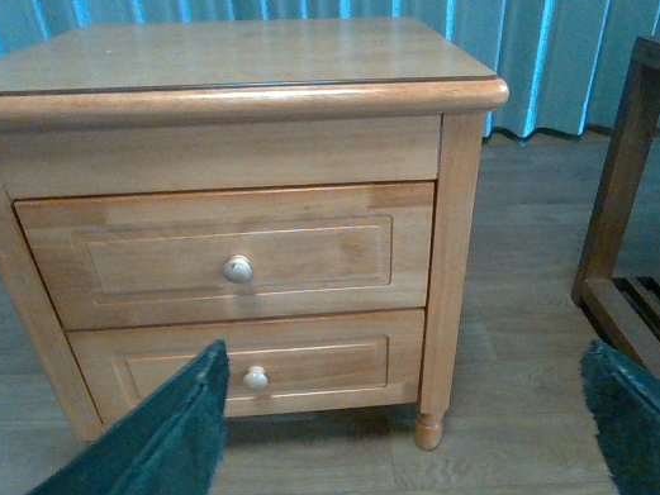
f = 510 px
Is the camera closer to pixel (536, 174) than to pixel (145, 285)? Write 1 for yes and 0 for no.
0

Measure how far pixel (456, 133) and pixel (381, 317) are from each other.
0.210 meters

What is the depth value of pixel (381, 317)?
0.534 meters

How far does pixel (527, 3) lie from the point of view of this shot?
1.432 meters

